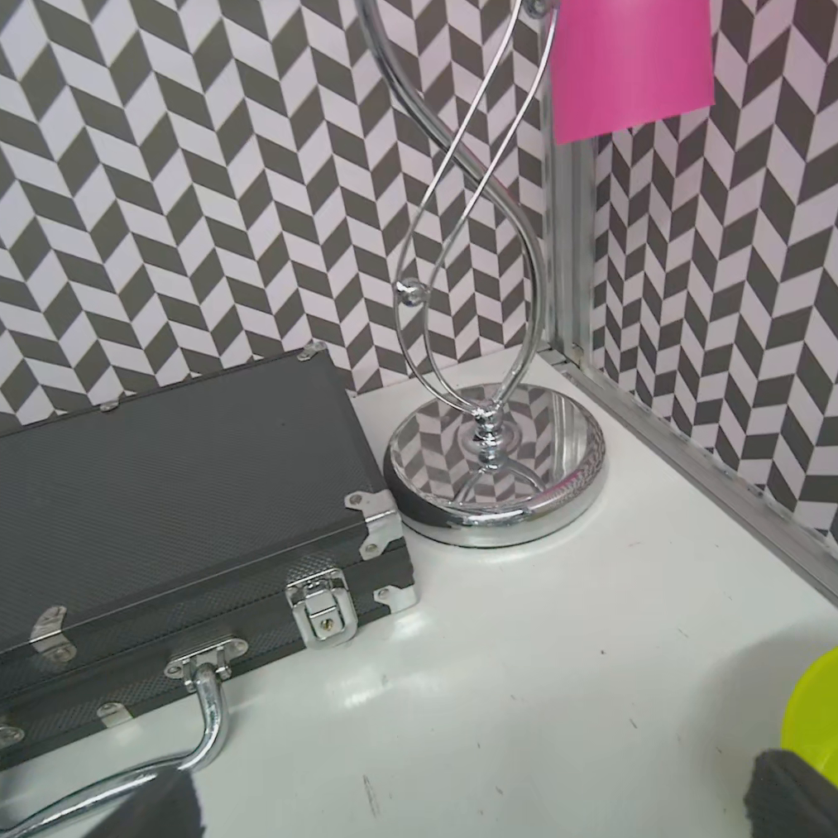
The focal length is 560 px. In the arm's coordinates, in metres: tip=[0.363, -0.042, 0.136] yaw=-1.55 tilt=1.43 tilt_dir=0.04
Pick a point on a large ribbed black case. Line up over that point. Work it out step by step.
Large ribbed black case: pixel (146, 513)
Spot straight below the gripper: below the image
Gap right in the image ≈ -0.160 m
Gap up in the image ≈ 0.189 m
Image right, in the arm's axes = (cos(yaw), sin(yaw)) = (cos(-1.55), sin(-1.55)) = (0.021, -1.000)
Image up, in the arm's axes = (-sin(yaw), cos(yaw)) = (1.000, 0.021)
Move = gap right × image right + gap up × image up = -0.160 × (0.021, -1.000) + 0.189 × (1.000, 0.021) = (0.186, 0.164) m
Target = tip + move = (0.363, -0.042) + (0.186, 0.164) = (0.549, 0.122) m
Distance to move = √(0.186² + 0.164²) = 0.248 m
Lined up before the move (within 0.02 m)? 0.248 ≥ 0.02, so no
